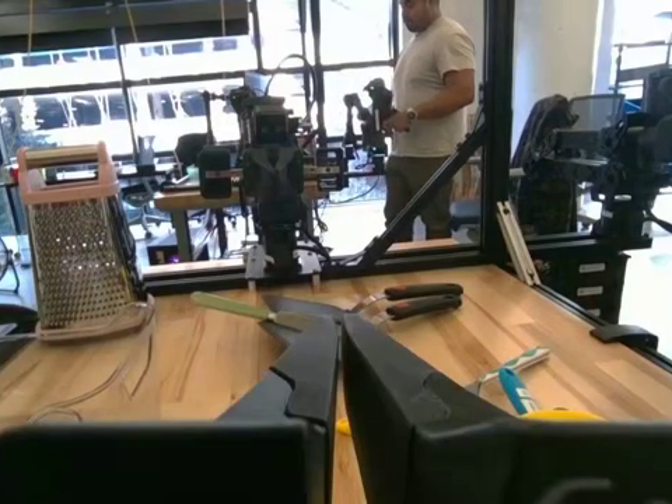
Q: Find the distance between the surface at (518,186) and the camera. Answer in centimeters. Leave out the unit.
A: 242.8
Q: Check whether the distance from the camera to the surface at (273,118) exceeds 80cm.
A: No.
Q: What's the extra depth of the surface at (560,79) beyond the surface at (122,360)? Answer in centimeters. Leave out the unit.
A: 371.3
Q: Please tell me the depth of the surface at (588,353) as seen from the camera. Answer in centimeters. Leave out the unit.
A: 49.4
Q: Estimate, in the real 3D scene, the distance from the surface at (154,388) to the surface at (518,186). Answer in centimeters. Leave out the unit.
A: 231.6
